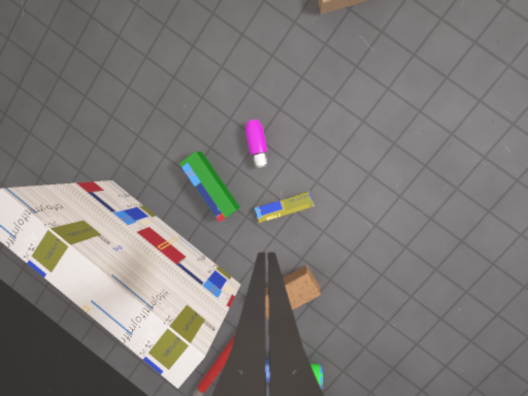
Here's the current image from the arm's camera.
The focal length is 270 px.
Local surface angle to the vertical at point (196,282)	0°
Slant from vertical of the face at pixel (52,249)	90°
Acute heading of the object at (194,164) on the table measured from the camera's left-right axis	55°
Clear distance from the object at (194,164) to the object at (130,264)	5 cm
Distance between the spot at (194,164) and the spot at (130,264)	11 cm
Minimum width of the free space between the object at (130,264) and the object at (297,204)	7 cm
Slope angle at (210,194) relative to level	0°
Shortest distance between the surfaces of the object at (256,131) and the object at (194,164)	4 cm
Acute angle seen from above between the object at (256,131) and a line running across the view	78°
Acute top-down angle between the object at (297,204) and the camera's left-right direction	18°
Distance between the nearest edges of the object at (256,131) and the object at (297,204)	4 cm
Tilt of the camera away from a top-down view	10°
